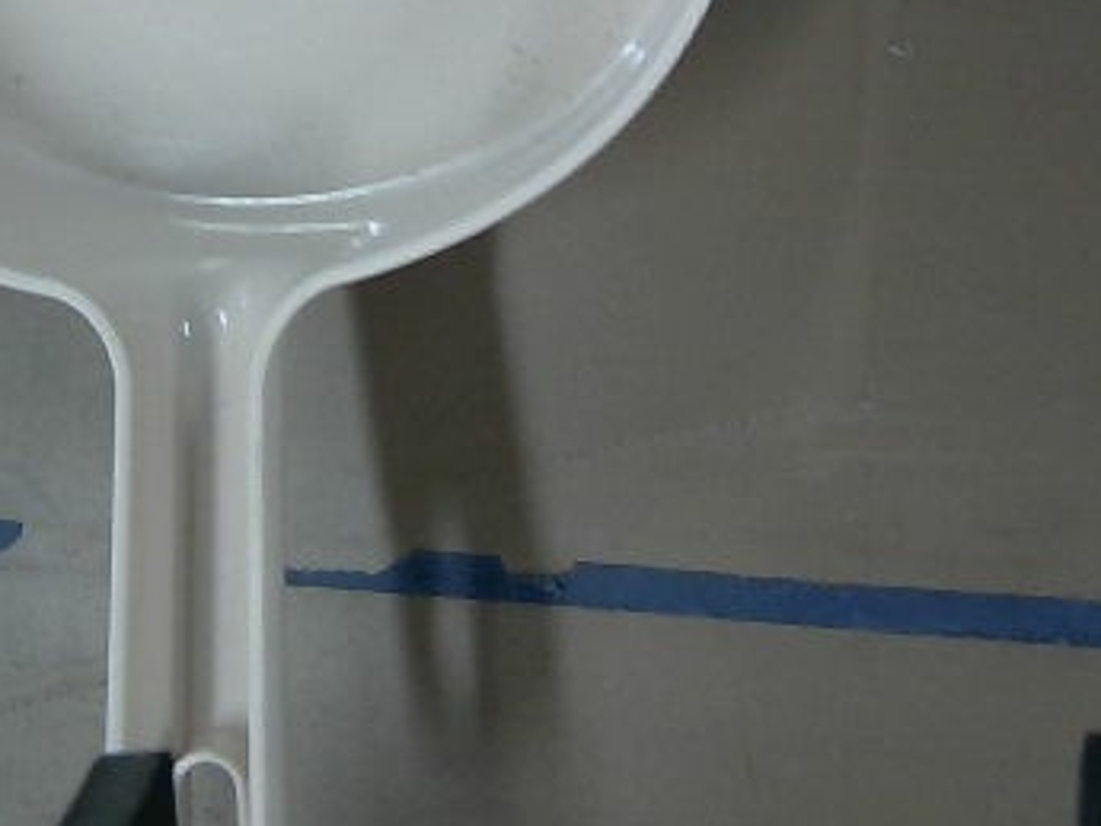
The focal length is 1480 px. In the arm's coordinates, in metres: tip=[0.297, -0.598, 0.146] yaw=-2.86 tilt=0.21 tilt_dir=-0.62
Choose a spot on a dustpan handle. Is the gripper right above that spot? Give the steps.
Dustpan handle: at (193, 515)
Spot straight below the gripper: (664, 558)
Offset right in the image ~ -0.080 m
Offset up in the image ~ 0.017 m
Image right, in the arm's axes = (cos(yaw), sin(yaw)) = (cos(-2.86), sin(-2.86)) = (-0.961, -0.278)
Image up, in the arm's axes = (-sin(yaw), cos(yaw)) = (0.278, -0.961)
Move = offset right * image right + offset up * image up = -0.080 * (-0.961, -0.278) + 0.017 * (0.278, -0.961) = (0.082, 0.006) m
New position = tip + move = (0.297, -0.598) + (0.082, 0.006) = (0.379, -0.592) m
Distance to move = sqrt(0.082**2 + 0.006**2) = 0.082 m
Lined up (within 0.02 m)? 0.082 >= 0.02, so no
